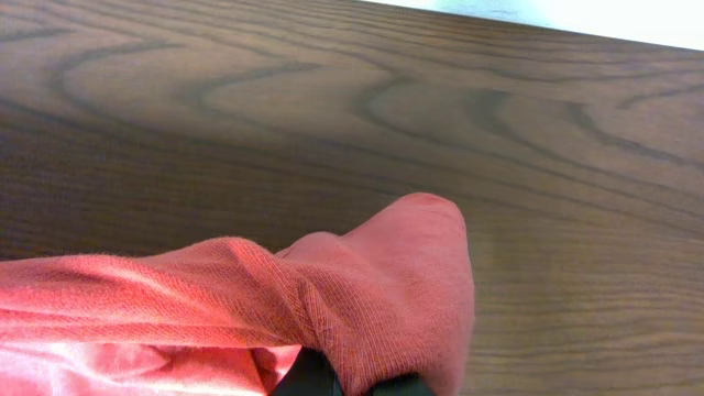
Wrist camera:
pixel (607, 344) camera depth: 25.1 centimetres
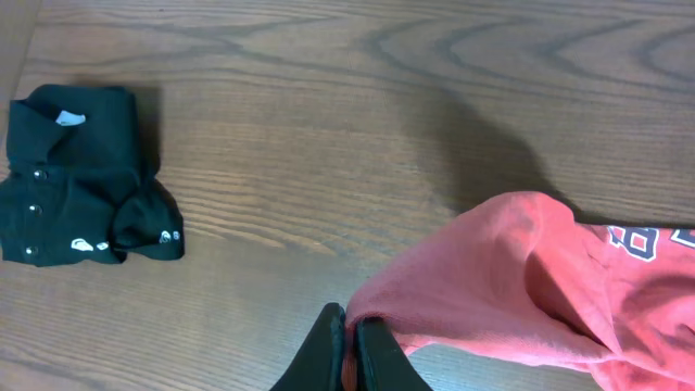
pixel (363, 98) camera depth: 41.5 centimetres
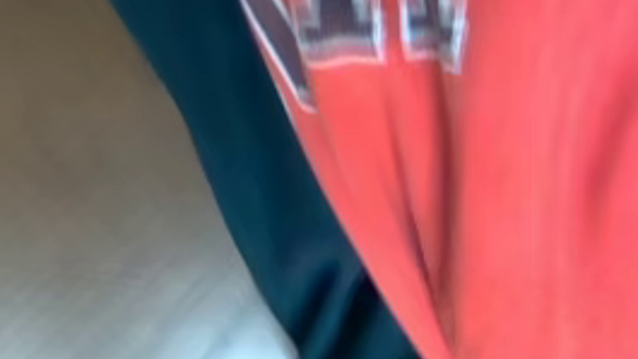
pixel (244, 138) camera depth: 18.7 centimetres
